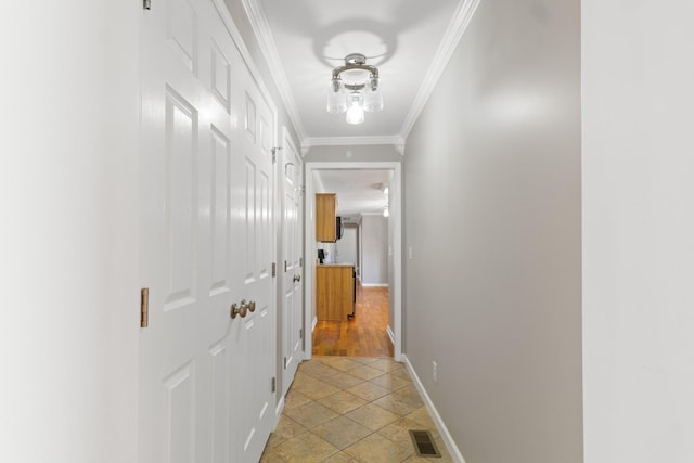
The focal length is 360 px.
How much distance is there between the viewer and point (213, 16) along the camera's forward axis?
49.9 inches

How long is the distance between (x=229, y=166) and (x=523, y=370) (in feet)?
4.32

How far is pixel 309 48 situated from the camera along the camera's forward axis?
2119 millimetres

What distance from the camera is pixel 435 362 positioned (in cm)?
244

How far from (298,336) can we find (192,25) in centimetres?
294

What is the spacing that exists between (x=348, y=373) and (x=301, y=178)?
196 cm

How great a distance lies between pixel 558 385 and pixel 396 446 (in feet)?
4.65

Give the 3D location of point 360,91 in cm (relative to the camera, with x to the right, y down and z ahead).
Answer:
(9, -97, 246)

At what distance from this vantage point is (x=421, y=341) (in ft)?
9.53

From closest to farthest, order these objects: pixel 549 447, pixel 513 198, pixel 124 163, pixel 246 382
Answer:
pixel 124 163 < pixel 549 447 < pixel 513 198 < pixel 246 382

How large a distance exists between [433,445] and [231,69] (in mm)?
2258

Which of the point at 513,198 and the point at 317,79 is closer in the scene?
the point at 513,198

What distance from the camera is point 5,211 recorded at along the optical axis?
1.62ft

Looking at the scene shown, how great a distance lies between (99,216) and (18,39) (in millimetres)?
302

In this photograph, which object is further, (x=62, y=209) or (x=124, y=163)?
(x=124, y=163)

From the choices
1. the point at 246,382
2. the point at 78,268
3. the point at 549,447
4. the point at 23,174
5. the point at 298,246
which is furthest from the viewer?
the point at 298,246

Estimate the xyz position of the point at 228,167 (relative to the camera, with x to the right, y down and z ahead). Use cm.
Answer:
(-47, -25, 142)

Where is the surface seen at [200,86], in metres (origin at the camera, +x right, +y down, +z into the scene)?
(-0.47, -0.46, 1.14)

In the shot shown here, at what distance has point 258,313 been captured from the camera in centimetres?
189

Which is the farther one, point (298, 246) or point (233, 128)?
point (298, 246)

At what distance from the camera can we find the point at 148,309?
83cm

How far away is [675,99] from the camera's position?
0.50 m

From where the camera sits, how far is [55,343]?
1.91 ft
